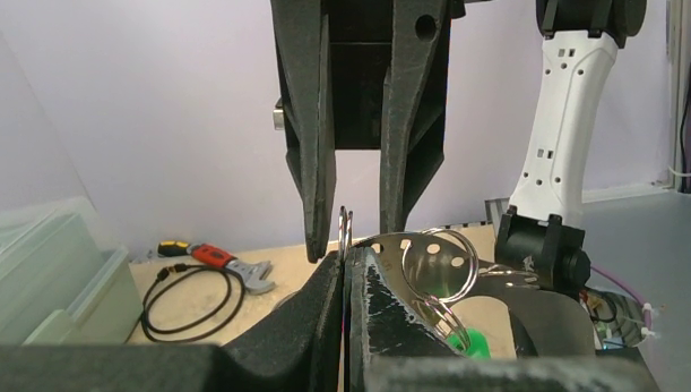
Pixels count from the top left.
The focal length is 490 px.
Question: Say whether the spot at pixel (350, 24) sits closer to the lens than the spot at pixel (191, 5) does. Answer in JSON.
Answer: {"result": true}

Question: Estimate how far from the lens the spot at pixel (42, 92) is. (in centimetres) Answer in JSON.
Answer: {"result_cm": 87.0}

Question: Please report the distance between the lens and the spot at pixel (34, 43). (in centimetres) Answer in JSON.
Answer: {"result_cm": 82.7}

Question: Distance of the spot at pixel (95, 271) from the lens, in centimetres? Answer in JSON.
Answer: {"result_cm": 69.1}

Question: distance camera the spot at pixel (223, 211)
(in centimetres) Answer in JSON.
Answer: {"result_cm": 92.1}

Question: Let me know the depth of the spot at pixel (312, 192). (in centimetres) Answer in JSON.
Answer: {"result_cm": 15.9}

